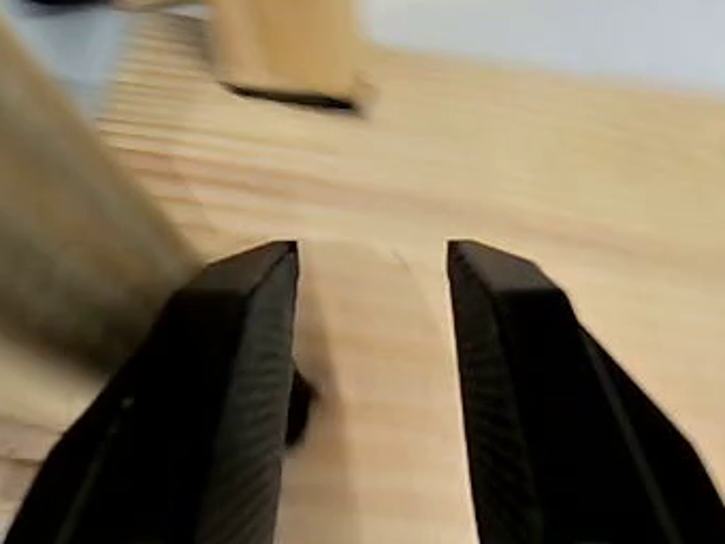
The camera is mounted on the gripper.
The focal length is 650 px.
### From the camera, how far is the spot at (274, 481)? Write numbers in words.
eight centimetres

### Tell me: the spot at (327, 353) or the spot at (105, 291), which is nearer the camera?
the spot at (105, 291)

### For the spot at (478, 500) and the spot at (278, 216), whose distance to the camera is larger?
the spot at (278, 216)

### Say how far the spot at (88, 269) is from the spot at (278, 216). Write numbers in words.
eight centimetres

### Estimate depth: the spot at (463, 370). Write numbers in words.
nine centimetres

### The spot at (88, 269): more than 10 centimetres from the lens or not?
no

